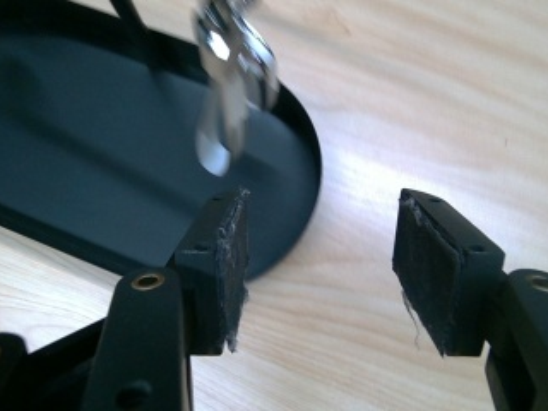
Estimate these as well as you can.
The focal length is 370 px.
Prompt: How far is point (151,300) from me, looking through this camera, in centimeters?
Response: Point (151,300) sits about 6.7 centimeters away.

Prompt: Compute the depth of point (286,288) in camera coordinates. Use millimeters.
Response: 243 millimeters from the camera.

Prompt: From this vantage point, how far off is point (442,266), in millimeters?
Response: Its depth is about 78 millimeters.

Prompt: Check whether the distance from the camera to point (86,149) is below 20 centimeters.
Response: No.

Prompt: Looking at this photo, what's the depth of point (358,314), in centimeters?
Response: Looks like 23.8 centimeters.

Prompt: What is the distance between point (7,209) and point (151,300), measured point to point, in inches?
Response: 9.7 inches

